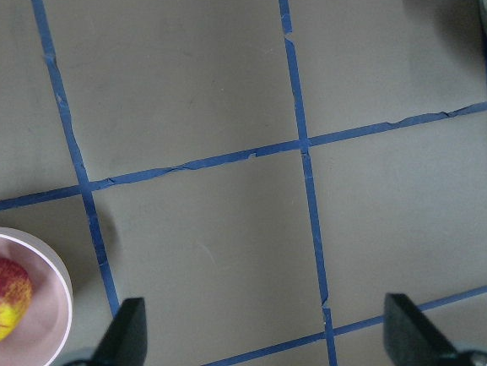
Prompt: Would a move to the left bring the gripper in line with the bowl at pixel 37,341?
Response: Yes

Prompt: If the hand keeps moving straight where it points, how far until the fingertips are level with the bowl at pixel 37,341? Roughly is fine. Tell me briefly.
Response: About 23 cm along the axis.

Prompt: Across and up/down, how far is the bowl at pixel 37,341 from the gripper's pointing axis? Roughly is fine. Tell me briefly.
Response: Move the gripper 21 cm left and 15 cm down.

